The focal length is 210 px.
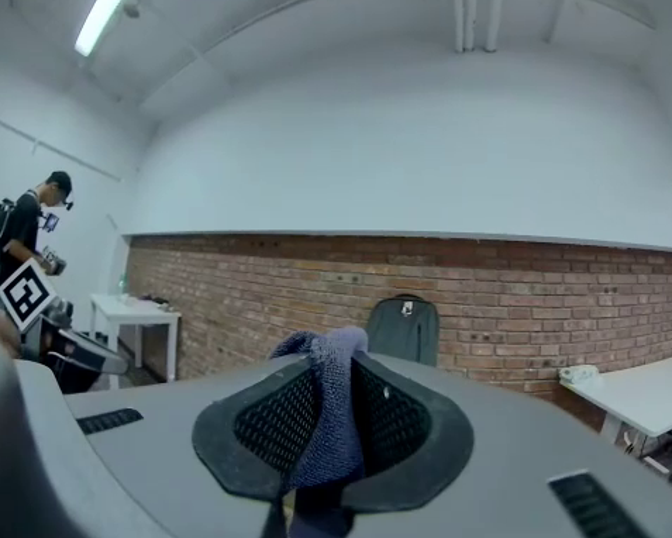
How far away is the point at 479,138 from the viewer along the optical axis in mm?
835

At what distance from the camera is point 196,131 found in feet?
5.62

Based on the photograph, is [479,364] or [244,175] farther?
[244,175]

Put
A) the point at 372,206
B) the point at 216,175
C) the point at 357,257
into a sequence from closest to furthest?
the point at 372,206 → the point at 357,257 → the point at 216,175

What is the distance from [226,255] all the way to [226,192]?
461 mm

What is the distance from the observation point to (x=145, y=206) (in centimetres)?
188.0

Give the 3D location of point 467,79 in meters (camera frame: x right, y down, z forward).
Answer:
(0.795, -1.122, 0.871)

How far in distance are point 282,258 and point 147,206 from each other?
197.4cm

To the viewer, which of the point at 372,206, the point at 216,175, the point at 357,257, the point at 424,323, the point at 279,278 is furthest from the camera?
the point at 216,175

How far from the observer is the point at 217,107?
165.1 centimetres

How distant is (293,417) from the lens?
0.257 feet

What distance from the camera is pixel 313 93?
122.5 centimetres

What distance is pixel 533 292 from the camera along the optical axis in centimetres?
80.0

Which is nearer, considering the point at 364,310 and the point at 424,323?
the point at 424,323

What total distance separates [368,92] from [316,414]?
1551mm

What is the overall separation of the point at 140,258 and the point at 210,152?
1.60 meters

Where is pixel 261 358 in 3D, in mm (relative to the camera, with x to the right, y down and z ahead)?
(-457, 556, 1240)

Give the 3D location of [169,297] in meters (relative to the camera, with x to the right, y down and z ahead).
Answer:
(-1.504, 0.288, 1.658)

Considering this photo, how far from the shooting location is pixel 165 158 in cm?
189.0

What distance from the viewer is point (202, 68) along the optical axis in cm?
146.4

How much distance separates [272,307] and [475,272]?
1.12 meters

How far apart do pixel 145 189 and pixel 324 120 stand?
2.37 metres
